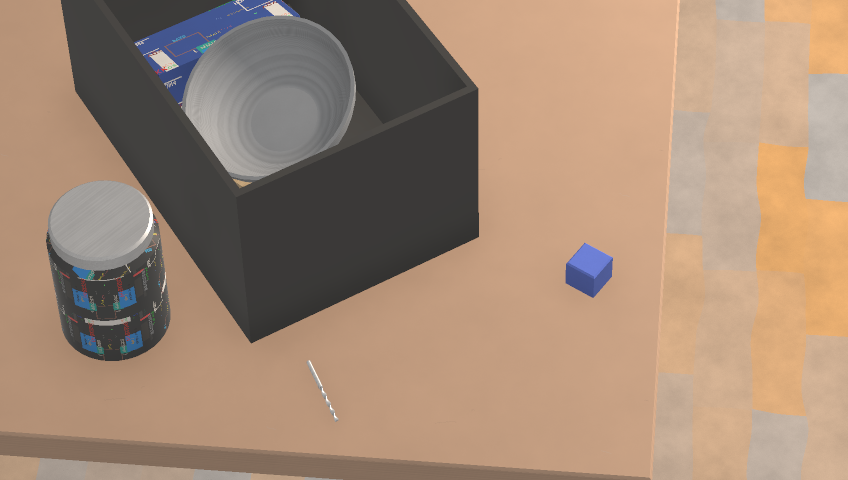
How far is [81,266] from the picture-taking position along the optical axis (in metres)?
2.070

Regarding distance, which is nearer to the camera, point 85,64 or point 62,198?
point 62,198

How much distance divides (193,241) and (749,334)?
1144 millimetres

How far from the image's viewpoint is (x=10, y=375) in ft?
7.050

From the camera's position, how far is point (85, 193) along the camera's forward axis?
6.890ft

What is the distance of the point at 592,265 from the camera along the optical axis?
2.174 meters

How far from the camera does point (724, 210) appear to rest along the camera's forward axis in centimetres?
331.1

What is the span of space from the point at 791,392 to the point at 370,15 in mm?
1081

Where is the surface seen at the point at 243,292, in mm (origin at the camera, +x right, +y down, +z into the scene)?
(-133, 39, 2122)

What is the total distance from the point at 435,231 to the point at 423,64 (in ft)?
0.424

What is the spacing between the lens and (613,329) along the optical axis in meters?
2.167

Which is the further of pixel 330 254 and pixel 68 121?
pixel 68 121

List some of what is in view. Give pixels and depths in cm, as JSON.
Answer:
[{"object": "block", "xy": [589, 270], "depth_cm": 217.1}, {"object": "jar", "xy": [108, 270], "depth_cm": 207.4}]

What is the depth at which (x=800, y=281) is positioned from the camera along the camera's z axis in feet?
10.641

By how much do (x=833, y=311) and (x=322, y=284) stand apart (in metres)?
1.183

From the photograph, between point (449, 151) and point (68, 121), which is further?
point (68, 121)

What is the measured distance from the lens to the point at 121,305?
6.890 ft

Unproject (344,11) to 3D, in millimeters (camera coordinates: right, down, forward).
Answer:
(-63, -180, 2269)
